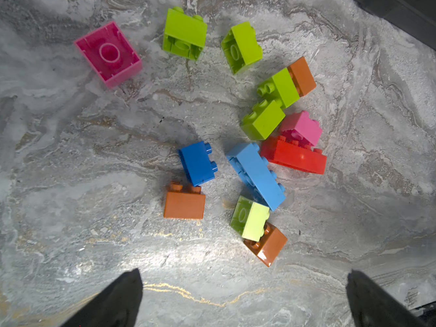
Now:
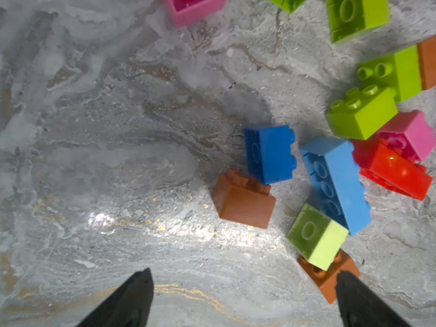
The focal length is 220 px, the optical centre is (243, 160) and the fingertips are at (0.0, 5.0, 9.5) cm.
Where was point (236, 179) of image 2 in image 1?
[173, 187]
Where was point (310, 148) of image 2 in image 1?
[230, 153]
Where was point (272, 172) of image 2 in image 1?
[197, 176]
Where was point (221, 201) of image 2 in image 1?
[164, 205]
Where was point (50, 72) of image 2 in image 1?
[17, 138]
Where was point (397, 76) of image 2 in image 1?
[278, 91]
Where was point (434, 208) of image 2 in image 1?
[347, 178]
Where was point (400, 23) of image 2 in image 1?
[283, 50]
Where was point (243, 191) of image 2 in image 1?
[179, 195]
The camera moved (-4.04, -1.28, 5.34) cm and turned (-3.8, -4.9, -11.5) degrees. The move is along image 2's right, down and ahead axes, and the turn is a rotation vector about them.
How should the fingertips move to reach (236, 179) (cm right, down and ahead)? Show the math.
Match in image 1: (173, 187)
Lens distortion: small
Without the rotation = (173, 187) rotated by (3.8, 4.9, 11.5) degrees = (191, 160)
Parallax in x = 191 - 236 = -45 px
Pixels from centre = 191 - 243 = -52 px
Depth = (focal length * move right - pixels from centre * move ahead) / parallax = (220 * (-4.04) - (-52) * 5.34) / (-45) = (-888.8 - (-277.68)) / (-45) = -611.12 / (-45) = 13.6 cm
Right of the camera = (x - centre x) * depth / focal length = (236 - 243) * 13.6 / 220 = -0.4 cm
Down from the camera = (y - centre y) * depth / focal length = (179 - 160) * 13.6 / 220 = 1.2 cm
Offset = (right, down, depth) - fingertips = (-0.4, 1.2, 13.6) - (0.0, 5.0, 9.5) = (-0.4, -3.8, 4.1) cm
Between the fingers? no
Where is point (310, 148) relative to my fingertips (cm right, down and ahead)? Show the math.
Match in image 1: (230, 153)
Lens distortion: small
Without the rotation = (230, 153) rotated by (3.8, 4.9, 11.5) degrees = (252, 138)
Parallax in x = 252 - 310 = -58 px
Pixels from centre = 252 - 243 = 9 px
Depth = (focal length * move right - pixels from centre * move ahead) / parallax = (220 * (-4.04) - 9 * 5.34) / (-58) = (-888.8 - 48.06) / (-58) = -936.86 / (-58) = 16.2 cm
Right of the camera = (x - centre x) * depth / focal length = (310 - 243) * 16.2 / 220 = 4.9 cm
Down from the camera = (y - centre y) * depth / focal length = (148 - 160) * 16.2 / 220 = -0.9 cm
Offset = (right, down, depth) - fingertips = (4.9, -0.9, 16.2) - (0.0, 5.0, 9.5) = (4.9, -5.9, 6.7) cm
Between the fingers? no
